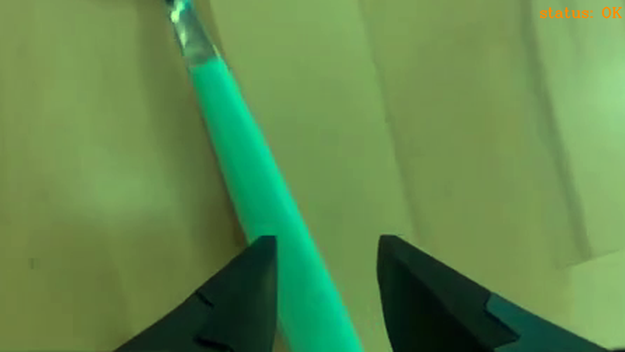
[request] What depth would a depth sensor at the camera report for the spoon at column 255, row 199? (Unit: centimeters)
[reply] 12.8
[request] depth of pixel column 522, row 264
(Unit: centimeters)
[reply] 15.6
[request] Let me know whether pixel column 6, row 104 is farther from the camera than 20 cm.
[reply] No
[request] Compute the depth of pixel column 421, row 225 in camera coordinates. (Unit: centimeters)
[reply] 15.0
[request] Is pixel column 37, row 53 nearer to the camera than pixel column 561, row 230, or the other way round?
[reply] pixel column 37, row 53
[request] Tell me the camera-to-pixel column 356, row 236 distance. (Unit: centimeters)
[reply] 14.7
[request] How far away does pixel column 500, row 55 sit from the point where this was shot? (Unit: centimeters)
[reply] 15.7
